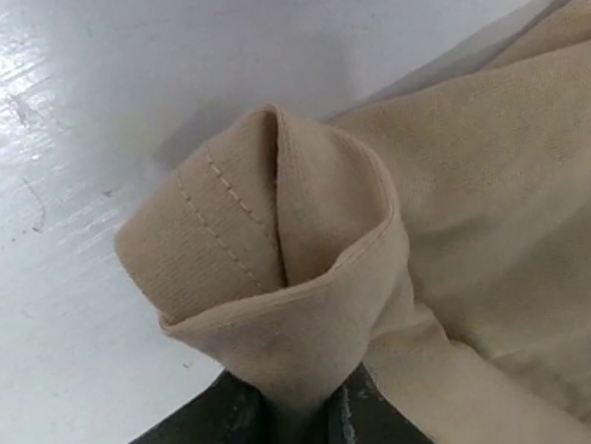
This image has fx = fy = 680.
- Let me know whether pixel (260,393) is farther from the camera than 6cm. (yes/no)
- Yes.
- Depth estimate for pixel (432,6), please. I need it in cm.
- 12.0cm.
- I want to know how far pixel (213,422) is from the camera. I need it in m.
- 0.093m.
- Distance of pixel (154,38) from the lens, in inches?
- 4.5in.
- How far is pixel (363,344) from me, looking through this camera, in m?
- 0.129m.
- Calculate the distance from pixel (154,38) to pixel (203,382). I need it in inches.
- 3.7in.
